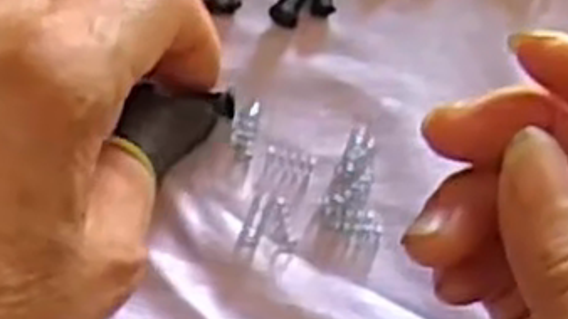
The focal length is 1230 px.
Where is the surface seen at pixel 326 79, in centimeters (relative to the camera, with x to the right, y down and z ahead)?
(1.2, -2.1, 33.1)

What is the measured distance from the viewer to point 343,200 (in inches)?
12.48

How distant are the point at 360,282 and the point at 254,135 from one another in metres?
0.049

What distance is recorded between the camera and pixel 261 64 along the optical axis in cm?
33.3

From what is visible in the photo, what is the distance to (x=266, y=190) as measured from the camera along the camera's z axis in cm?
32.0

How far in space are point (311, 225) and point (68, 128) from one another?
0.274 feet

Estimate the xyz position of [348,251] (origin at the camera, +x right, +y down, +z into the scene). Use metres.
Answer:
(0.017, 0.023, 0.314)

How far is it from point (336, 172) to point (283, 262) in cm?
2.8

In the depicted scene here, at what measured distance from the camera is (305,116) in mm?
327

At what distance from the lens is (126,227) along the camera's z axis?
28.1cm

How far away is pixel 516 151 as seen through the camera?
0.811ft

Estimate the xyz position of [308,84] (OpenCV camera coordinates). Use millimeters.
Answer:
(7, -20, 331)

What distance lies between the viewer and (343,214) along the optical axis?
316mm

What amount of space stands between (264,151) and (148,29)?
0.059 m

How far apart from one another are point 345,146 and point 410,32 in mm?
38

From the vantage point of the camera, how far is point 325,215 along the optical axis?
12.46 inches

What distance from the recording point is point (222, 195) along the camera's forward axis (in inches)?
12.61
